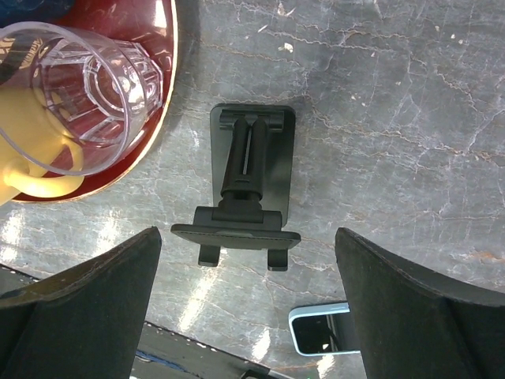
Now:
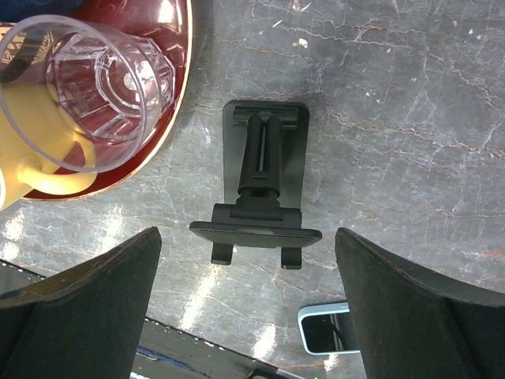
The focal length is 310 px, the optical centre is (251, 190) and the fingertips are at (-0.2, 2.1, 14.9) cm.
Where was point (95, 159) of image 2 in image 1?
[82, 162]
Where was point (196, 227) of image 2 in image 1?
[177, 230]
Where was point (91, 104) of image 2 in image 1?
[80, 108]
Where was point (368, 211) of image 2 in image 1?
[355, 213]
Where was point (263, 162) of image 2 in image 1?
[247, 165]
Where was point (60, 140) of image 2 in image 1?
[48, 144]
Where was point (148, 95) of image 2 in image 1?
[138, 99]
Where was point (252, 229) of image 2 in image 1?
[232, 231]
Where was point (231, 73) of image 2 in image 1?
[218, 77]
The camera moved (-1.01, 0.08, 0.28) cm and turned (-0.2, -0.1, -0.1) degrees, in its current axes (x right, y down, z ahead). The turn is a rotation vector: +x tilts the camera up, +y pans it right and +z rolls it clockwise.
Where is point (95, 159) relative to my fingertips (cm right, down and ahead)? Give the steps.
In image 1: (82, 162)
Lens distortion: small, but the point shifts too little to triangulate reliably
Depth by eye ≈ 20.4 cm
Right of the camera = (x - centre x) * depth / focal length = (95 - 251) * 20.4 / 310 = -10.3 cm
Down from the camera = (y - centre y) * depth / focal length = (159 - 190) * 20.4 / 310 = -2.0 cm
Offset = (right, down, depth) - fingertips = (-10.3, -2.0, 20.4) - (-0.2, 2.1, 14.9) = (-10.1, -4.1, 5.5) cm
Between the fingers? no
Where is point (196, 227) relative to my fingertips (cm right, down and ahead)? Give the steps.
In image 1: (177, 230)
Lens distortion: small
Corrected for the turn = (177, 230) rotated by (0.2, 0.1, 0.1) degrees = (178, 229)
Parallax in x = 178 - 196 = -18 px
Pixels from centre = 178 - 251 = -73 px
Depth = (focal length * move right - pixels from centre * move ahead) / parallax = (310 * (-1.01) - (-73) * 0.28) / (-18) = (-313.1 - (-20.44)) / (-18) = -292.66 / (-18) = 16.3 cm
Right of the camera = (x - centre x) * depth / focal length = (196 - 251) * 16.3 / 310 = -2.9 cm
Down from the camera = (y - centre y) * depth / focal length = (227 - 190) * 16.3 / 310 = 1.9 cm
Offset = (right, down, depth) - fingertips = (-2.9, 1.9, 16.3) - (-0.2, 2.1, 14.9) = (-2.7, -0.2, 1.4) cm
Between the fingers? maybe
